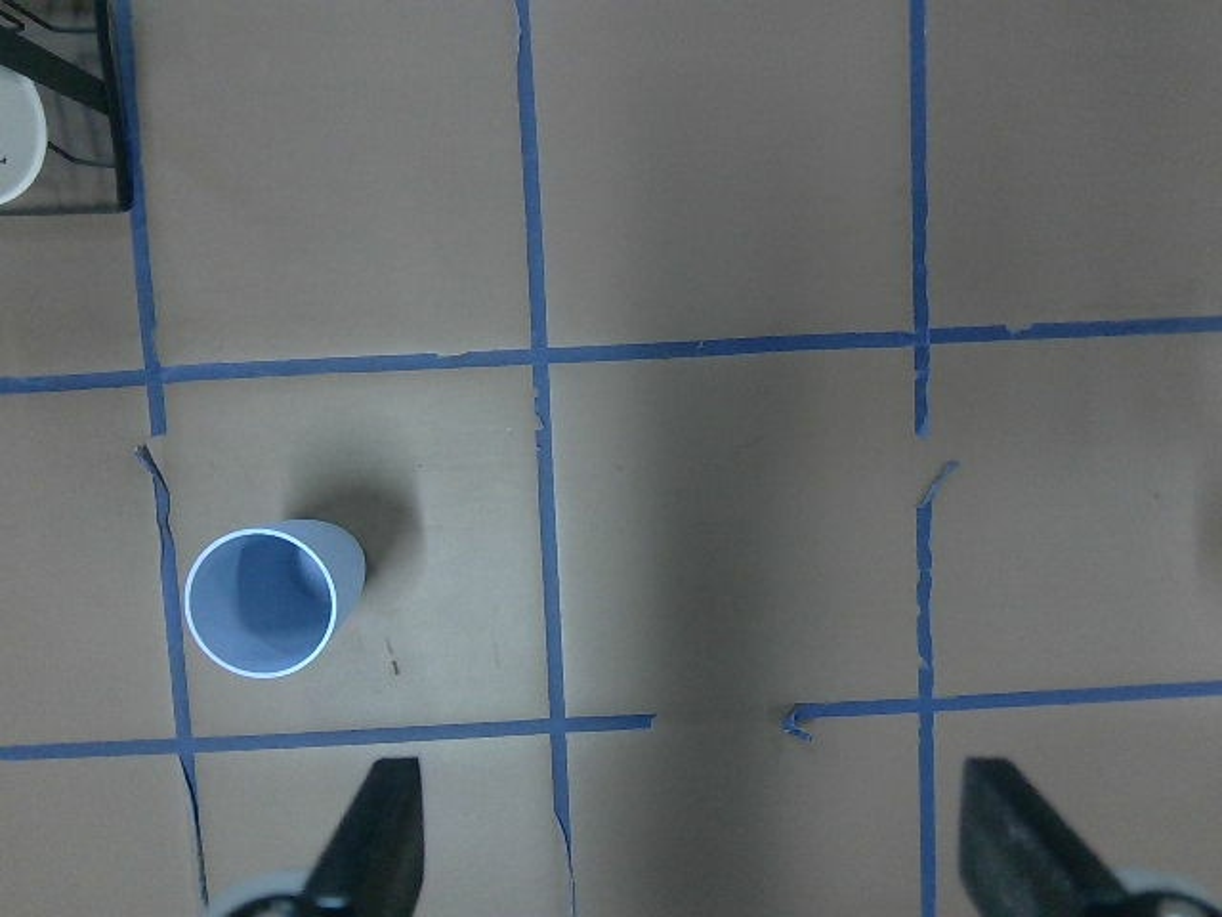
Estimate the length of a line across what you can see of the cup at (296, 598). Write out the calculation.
Real size ≈ 9.1 cm
Opposite edges: (186, 598), (358, 598)
Size in the image = 358 − 186 = 172 px
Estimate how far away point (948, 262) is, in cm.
55.5
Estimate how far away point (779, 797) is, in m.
0.583
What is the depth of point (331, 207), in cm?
54.5
